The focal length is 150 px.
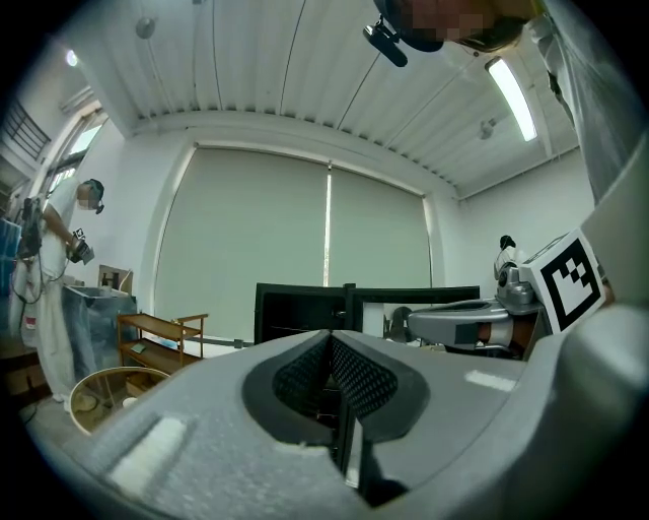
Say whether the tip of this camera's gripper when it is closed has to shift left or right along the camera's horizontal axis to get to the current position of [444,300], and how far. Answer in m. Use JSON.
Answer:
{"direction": "right", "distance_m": 0.308}

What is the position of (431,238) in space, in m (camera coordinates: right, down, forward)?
(1.739, -0.324, 2.213)

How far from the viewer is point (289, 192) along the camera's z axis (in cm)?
160.5

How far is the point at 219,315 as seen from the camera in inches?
48.32

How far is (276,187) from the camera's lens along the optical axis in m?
1.566

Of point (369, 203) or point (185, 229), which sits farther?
point (369, 203)

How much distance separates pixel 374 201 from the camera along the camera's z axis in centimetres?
196.6

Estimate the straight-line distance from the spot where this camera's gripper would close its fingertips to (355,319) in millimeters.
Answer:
390

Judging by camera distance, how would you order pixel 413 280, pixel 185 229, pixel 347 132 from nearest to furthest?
pixel 185 229 < pixel 347 132 < pixel 413 280

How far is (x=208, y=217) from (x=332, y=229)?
4.328ft

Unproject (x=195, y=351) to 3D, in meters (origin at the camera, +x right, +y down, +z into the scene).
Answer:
(-1.193, 0.863, 1.019)

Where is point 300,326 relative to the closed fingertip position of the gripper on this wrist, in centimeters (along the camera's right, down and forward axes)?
(-10.8, 22.4, 47.4)

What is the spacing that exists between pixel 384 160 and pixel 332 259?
1.594 meters

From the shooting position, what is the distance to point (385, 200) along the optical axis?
2037 mm

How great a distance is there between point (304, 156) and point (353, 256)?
4.465 ft

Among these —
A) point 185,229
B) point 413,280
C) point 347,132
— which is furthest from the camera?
point 413,280

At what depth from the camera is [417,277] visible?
2.034 meters

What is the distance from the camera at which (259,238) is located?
144.1 cm

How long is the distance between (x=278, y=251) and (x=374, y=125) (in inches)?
74.91

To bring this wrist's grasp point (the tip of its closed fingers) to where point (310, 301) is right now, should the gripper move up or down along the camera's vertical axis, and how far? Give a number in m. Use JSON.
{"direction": "down", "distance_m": 0.118}

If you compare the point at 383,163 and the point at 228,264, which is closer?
the point at 228,264

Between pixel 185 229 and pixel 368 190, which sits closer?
pixel 185 229

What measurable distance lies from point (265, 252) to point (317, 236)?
57.5 centimetres

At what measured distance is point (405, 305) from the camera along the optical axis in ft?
1.346

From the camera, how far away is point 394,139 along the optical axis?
166.1cm

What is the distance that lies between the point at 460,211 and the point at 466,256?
0.929 meters

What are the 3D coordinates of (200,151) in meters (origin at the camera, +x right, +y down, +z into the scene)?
(-1.515, -1.286, 1.322)
